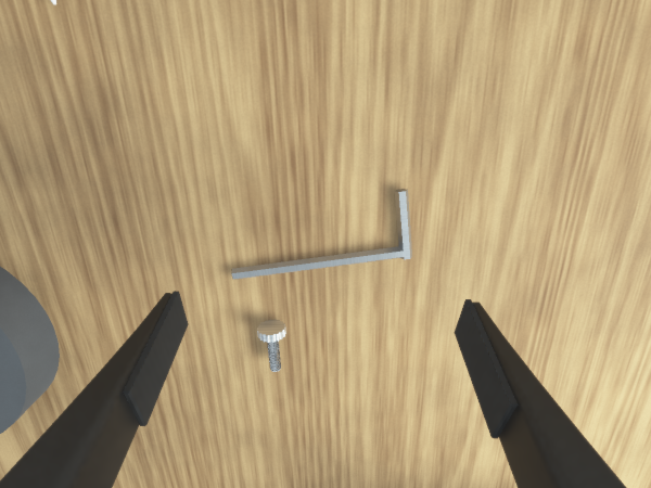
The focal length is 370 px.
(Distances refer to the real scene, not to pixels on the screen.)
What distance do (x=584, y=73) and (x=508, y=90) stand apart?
29mm

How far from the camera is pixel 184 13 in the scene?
14.2cm

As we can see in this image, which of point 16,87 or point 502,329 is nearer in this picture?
point 16,87

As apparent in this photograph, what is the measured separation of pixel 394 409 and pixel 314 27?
0.20 meters

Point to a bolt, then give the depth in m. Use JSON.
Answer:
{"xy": [272, 336], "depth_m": 0.177}

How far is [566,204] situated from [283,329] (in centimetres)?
14.3

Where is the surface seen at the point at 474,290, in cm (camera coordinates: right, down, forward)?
(7.3, 2.3, 18.3)

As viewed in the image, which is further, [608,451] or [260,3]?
[608,451]

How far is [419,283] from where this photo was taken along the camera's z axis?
0.597 feet

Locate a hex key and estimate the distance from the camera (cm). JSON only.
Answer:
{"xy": [344, 258], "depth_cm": 17.2}

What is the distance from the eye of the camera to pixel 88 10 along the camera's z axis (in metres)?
0.14

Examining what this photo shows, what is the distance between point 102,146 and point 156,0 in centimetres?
6.4

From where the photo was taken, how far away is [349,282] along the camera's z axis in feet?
0.60

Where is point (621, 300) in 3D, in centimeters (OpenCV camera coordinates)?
(14.6, 2.8, 18.5)

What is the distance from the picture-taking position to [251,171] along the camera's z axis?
163 millimetres

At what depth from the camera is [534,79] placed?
0.492 feet

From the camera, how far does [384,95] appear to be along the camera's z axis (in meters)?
0.15

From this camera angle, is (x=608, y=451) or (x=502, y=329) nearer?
(x=502, y=329)

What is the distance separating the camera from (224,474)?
9.05 inches
